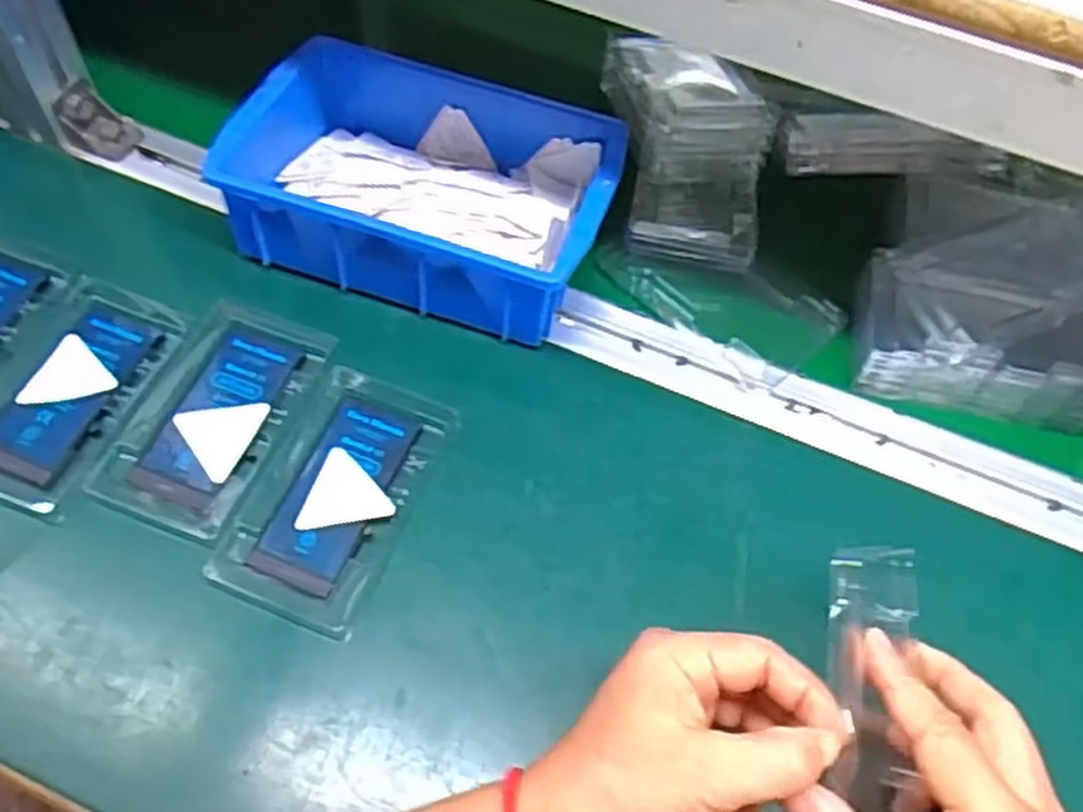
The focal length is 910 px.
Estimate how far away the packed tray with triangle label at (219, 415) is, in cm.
46.7
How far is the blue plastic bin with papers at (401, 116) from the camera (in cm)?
52.2
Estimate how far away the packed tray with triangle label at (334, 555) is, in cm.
44.5
